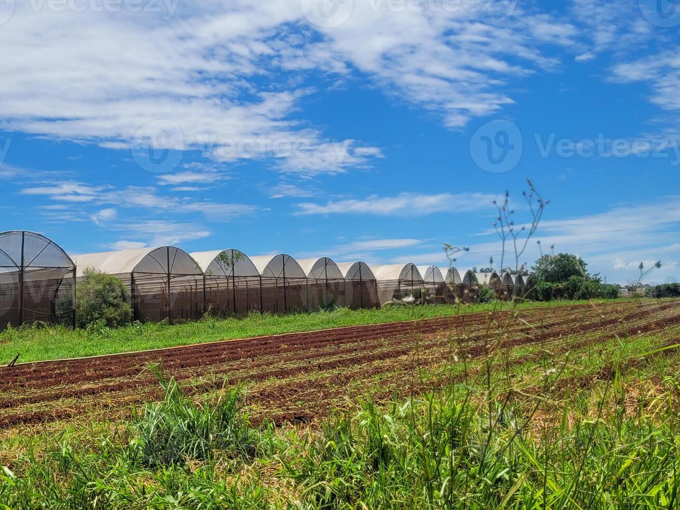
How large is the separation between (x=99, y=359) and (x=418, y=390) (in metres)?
7.78

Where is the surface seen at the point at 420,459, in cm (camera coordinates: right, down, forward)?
(34, 88, 289)

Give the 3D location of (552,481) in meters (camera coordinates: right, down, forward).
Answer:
(0.79, 0.84, 2.55)

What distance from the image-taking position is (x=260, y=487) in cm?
312

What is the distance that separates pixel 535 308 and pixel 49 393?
7.65 meters

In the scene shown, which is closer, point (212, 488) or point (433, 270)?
point (212, 488)

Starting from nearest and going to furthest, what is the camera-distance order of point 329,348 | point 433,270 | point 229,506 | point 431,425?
1. point 431,425
2. point 229,506
3. point 329,348
4. point 433,270

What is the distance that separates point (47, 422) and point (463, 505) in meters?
5.41

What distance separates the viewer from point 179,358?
12592 millimetres

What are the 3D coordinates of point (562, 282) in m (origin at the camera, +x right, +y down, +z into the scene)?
(0.98, 0.12, 3.04)

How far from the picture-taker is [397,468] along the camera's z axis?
3061mm

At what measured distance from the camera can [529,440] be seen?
3189 mm

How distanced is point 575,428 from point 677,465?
0.66 metres

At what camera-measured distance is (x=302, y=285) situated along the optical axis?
1252 inches

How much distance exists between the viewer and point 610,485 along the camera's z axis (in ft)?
8.74

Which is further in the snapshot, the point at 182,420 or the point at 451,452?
the point at 182,420

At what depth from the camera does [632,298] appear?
147 inches

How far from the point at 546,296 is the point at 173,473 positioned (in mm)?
2298

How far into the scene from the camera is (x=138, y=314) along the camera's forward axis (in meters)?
23.0

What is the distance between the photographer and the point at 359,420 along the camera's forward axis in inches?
151

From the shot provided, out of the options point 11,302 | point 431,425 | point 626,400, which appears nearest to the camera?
point 431,425

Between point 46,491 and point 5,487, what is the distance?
0.21 meters

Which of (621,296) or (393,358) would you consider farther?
(393,358)
